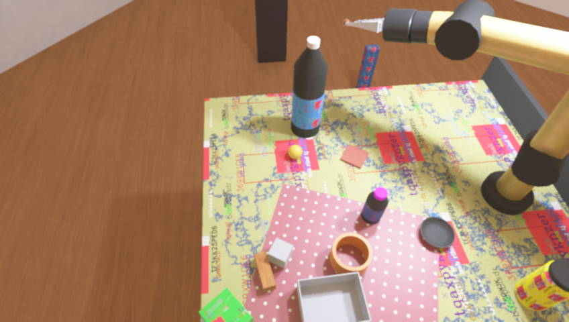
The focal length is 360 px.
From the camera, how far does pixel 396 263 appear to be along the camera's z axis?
0.860m

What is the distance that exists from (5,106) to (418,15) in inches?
94.23

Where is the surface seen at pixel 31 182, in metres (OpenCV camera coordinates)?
(-1.293, 0.111, 1.851)

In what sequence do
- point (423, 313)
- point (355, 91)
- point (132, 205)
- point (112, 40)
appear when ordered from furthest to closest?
point (112, 40)
point (132, 205)
point (355, 91)
point (423, 313)

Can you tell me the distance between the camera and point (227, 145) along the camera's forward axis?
106.8 cm

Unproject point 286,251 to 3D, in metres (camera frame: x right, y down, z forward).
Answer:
(0.005, 0.206, 0.828)

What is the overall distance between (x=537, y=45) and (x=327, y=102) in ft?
1.973

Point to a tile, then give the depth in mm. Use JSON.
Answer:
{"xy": [354, 156], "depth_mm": 1043}

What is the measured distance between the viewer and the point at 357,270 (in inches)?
31.51

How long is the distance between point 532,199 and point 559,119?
28.3cm

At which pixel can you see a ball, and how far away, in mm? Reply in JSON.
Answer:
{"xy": [294, 151], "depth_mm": 1013}

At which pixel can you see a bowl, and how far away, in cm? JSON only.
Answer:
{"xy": [437, 232], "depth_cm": 90.8}

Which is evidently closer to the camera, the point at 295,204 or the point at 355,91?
the point at 295,204

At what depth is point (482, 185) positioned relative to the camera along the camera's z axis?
0.987m

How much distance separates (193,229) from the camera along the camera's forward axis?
1715 mm

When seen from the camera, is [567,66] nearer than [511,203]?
Yes

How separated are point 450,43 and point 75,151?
1.927 metres

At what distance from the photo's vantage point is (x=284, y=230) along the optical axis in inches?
35.69

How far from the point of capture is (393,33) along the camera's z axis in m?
0.850

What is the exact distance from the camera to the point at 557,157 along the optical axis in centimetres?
78.9
